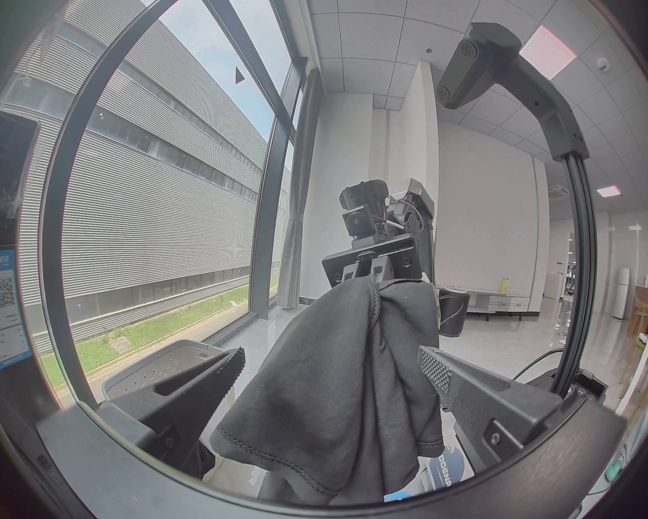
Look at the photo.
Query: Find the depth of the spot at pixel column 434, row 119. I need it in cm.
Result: I'd say 126.6 centimetres.
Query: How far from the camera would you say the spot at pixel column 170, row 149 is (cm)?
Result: Maybe 61.5 centimetres.
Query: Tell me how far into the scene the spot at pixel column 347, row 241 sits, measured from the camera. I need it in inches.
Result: Its depth is about 81.0 inches.
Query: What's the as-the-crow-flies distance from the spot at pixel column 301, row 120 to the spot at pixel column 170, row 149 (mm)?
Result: Approximately 1493 millimetres.
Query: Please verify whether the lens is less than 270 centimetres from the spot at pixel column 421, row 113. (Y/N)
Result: Y.
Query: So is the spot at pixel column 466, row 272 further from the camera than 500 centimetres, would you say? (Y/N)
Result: N.
